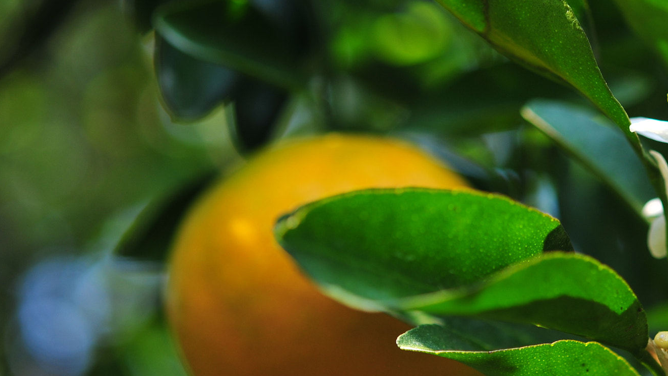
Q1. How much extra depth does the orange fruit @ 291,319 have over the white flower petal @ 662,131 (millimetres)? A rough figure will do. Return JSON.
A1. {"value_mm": 60}

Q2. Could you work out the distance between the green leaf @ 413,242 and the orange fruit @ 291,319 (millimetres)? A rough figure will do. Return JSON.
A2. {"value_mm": 85}

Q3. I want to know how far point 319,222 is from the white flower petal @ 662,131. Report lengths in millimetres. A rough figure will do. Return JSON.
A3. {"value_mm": 63}

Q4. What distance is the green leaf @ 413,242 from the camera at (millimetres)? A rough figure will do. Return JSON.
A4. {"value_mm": 174}

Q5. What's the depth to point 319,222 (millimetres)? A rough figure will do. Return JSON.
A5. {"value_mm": 164}

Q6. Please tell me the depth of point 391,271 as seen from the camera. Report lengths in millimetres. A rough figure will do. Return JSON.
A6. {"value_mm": 174}

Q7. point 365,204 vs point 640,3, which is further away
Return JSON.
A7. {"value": "point 640,3"}

